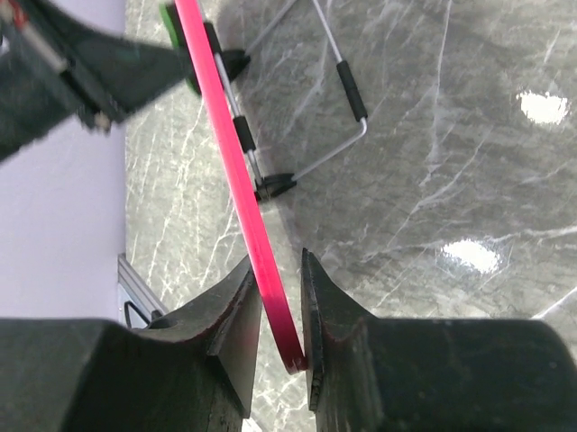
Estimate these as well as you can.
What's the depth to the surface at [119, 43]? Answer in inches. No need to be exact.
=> Roughly 10 inches
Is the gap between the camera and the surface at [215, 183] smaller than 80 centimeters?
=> Yes
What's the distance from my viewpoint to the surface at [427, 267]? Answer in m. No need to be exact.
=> Roughly 0.28 meters
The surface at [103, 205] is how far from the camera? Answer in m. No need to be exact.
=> Roughly 0.73 meters
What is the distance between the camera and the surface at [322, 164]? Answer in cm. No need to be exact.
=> Roughly 34 centimeters
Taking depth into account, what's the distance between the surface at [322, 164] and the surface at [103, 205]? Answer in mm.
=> Roughly 583 millimeters
